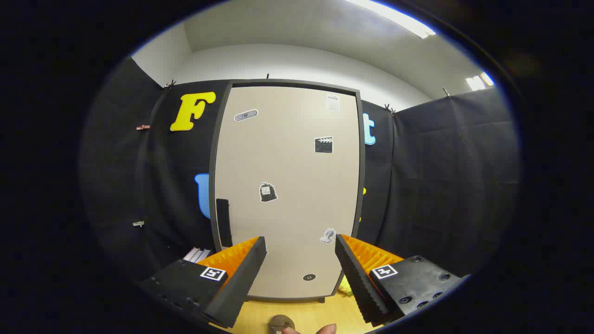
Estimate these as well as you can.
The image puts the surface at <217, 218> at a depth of 338 millimeters.
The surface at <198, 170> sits 767 millimeters from the camera.
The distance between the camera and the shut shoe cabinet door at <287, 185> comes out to 357 millimeters.
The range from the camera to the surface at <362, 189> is 371 millimeters.
